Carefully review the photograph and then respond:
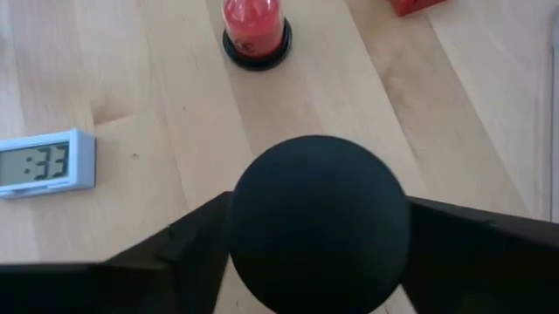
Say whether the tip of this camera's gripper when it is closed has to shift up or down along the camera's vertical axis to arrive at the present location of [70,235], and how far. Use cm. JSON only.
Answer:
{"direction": "down", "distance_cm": 3.0}

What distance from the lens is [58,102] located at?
0.192 metres

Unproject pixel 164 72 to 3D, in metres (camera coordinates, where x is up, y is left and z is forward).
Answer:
(0.057, 0.077, 0.192)

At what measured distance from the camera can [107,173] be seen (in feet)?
0.589

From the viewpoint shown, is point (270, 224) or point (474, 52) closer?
point (270, 224)

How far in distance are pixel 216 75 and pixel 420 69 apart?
0.133 meters

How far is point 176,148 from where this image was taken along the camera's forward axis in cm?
18.0

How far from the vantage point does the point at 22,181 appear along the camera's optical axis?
0.169 metres

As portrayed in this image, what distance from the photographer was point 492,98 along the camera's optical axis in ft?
0.574

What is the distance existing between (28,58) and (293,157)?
232 millimetres

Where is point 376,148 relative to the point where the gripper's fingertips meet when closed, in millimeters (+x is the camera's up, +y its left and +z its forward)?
(23, -49, 64)

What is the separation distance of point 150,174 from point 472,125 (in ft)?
0.661

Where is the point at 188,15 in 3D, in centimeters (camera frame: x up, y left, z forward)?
(10.1, 6.4, 20.1)

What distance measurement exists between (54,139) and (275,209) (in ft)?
0.562

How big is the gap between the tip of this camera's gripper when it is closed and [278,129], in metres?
0.079

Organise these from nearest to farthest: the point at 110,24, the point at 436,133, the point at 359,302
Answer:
the point at 359,302
the point at 436,133
the point at 110,24

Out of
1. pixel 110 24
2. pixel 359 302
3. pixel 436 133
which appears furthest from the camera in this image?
pixel 110 24

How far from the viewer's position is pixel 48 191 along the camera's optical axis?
0.571 feet

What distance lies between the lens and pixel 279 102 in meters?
0.183

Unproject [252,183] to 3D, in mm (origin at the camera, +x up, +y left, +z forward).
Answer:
(-7, 7, 75)

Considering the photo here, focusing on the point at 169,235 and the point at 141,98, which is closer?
the point at 169,235

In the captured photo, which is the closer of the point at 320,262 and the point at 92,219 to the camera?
the point at 320,262

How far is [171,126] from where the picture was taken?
18.4 centimetres

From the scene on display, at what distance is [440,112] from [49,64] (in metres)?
0.266

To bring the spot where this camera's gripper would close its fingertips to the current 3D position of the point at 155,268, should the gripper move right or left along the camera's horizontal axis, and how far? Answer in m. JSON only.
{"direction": "left", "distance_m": 0.034}

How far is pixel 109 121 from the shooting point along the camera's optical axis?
187 mm

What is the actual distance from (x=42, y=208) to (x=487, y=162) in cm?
27.4
